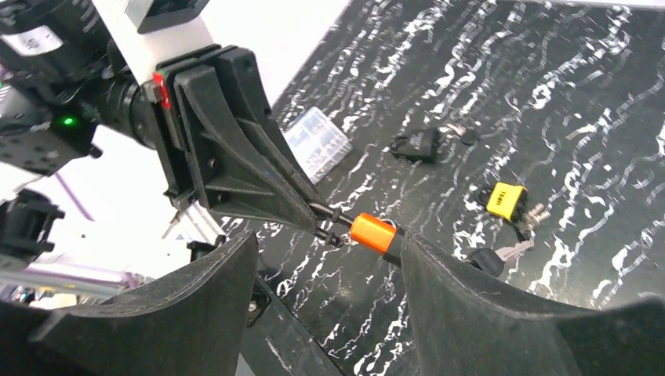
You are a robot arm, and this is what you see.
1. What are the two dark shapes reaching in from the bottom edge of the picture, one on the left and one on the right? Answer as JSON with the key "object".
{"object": "your gripper fingers"}
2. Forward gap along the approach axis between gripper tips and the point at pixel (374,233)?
1.3 inches
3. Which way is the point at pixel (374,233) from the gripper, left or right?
right
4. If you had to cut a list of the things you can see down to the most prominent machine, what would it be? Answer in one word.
Robot
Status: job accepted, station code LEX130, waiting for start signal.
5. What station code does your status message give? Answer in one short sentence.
The station code is LEX130.
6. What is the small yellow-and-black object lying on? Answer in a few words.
The dark marble-patterned surface
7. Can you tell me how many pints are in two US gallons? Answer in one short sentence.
There are 16 pints in two US gallons.
